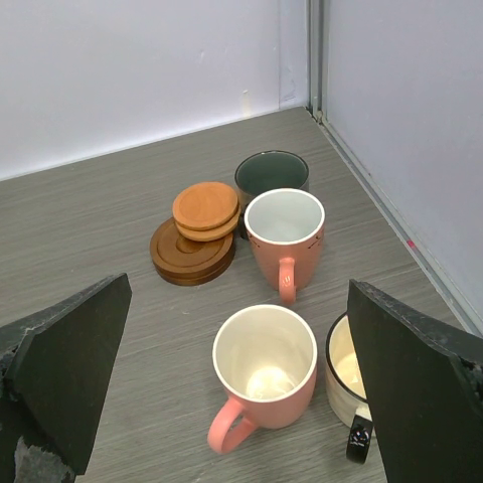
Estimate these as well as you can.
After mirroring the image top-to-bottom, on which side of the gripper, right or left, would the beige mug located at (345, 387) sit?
Right
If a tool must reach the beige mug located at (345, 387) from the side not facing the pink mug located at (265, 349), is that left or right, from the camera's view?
Right
